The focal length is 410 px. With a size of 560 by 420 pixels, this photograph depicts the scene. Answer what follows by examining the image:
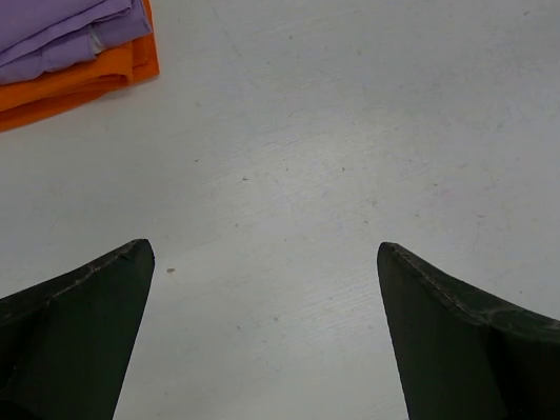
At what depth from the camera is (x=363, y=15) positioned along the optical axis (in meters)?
0.411

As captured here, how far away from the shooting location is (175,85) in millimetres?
382

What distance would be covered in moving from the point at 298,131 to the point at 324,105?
0.037 m

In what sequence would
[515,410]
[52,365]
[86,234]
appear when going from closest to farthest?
[515,410] → [52,365] → [86,234]

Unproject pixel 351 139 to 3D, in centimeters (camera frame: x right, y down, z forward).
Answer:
(6.9, -6.8, 40.1)

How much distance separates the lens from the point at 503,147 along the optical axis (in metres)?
0.423

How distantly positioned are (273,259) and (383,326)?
12.4 cm

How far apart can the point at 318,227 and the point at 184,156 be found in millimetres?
141

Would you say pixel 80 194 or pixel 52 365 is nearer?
pixel 52 365

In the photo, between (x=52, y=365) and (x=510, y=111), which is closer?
(x=52, y=365)

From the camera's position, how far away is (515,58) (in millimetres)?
431

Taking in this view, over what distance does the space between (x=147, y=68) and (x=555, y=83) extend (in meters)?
0.418

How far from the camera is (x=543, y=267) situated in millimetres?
420

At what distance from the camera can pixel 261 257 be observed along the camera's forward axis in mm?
383

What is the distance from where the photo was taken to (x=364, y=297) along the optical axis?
394mm

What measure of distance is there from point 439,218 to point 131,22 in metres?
0.327

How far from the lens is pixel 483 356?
7.3cm

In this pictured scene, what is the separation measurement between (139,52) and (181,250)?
0.179 metres

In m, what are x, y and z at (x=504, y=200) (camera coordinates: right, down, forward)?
(0.229, -0.010, 0.419)

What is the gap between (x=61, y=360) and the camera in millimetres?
90

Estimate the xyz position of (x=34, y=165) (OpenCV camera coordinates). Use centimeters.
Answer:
(-21.7, -3.9, 36.1)

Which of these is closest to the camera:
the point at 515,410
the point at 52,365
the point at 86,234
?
the point at 515,410

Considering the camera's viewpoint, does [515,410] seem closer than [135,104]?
Yes
